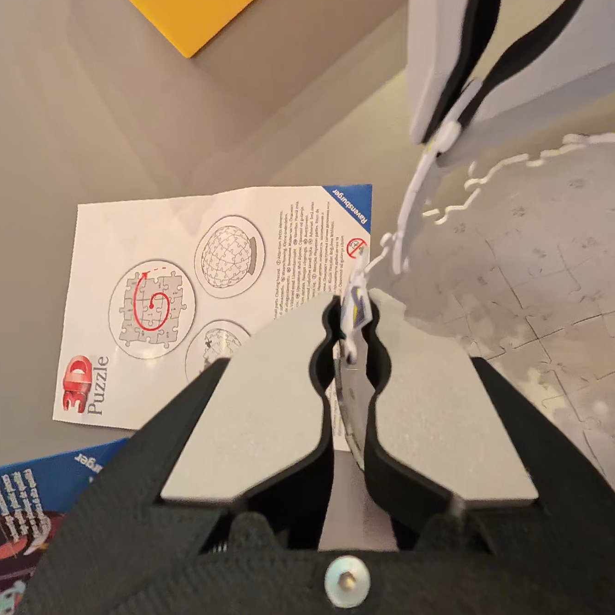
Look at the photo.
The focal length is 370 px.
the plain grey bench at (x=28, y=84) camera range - 322 millimetres.
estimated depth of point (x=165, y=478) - 68 millimetres.
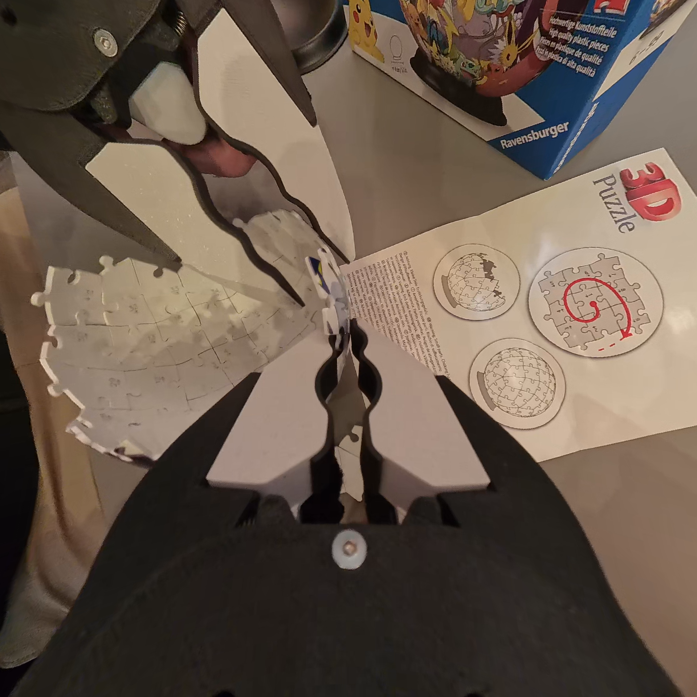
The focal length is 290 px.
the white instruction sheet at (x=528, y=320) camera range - 170 millimetres.
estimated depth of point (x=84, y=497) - 256 millimetres.
